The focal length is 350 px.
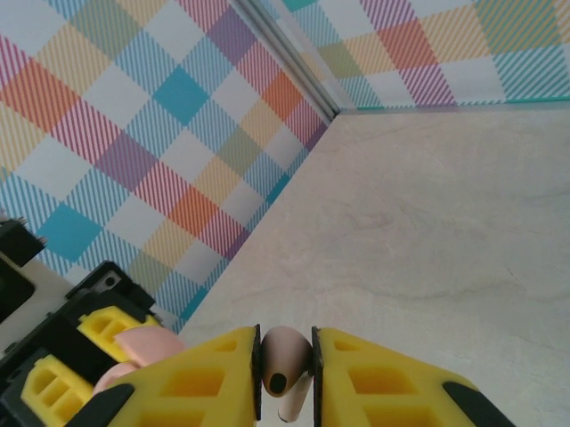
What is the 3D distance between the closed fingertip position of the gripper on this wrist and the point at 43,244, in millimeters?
169

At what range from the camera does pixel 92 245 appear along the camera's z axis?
684mm

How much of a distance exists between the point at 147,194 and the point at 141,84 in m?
0.217

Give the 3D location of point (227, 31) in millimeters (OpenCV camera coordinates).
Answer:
(-114, -392, 744)

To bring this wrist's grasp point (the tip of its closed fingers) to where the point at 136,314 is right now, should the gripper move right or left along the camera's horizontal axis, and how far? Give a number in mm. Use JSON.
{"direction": "left", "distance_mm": 79}

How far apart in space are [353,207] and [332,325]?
0.220m

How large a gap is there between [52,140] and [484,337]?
72.3 cm

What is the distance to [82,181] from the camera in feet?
2.145

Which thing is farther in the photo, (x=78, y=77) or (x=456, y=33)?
(x=78, y=77)

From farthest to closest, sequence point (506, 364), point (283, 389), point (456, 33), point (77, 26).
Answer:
point (77, 26) → point (456, 33) → point (506, 364) → point (283, 389)

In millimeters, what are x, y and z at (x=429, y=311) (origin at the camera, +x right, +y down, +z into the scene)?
(187, 122, 437)

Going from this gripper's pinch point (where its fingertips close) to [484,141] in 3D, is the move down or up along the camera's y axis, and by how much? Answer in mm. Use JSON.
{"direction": "up", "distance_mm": 147}

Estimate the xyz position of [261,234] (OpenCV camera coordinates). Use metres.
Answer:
(-0.043, 0.044, 0.777)

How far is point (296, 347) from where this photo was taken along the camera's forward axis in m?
0.085

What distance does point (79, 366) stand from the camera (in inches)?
7.98

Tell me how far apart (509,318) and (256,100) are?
25.79 inches

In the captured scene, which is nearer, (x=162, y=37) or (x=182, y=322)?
(x=162, y=37)

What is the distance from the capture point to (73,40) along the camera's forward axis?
23.71 inches

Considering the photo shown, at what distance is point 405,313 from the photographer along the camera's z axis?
0.455 metres

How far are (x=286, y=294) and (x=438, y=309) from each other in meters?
0.264

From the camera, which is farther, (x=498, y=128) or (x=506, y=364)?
(x=498, y=128)

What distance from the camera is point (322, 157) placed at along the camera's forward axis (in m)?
0.797

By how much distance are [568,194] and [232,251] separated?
0.655 m

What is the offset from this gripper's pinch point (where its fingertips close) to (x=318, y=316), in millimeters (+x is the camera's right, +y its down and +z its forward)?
(57, 123, 451)

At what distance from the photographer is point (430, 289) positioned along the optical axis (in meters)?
0.453

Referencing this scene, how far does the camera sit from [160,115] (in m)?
0.705

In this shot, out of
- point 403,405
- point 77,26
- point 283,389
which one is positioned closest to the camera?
point 403,405
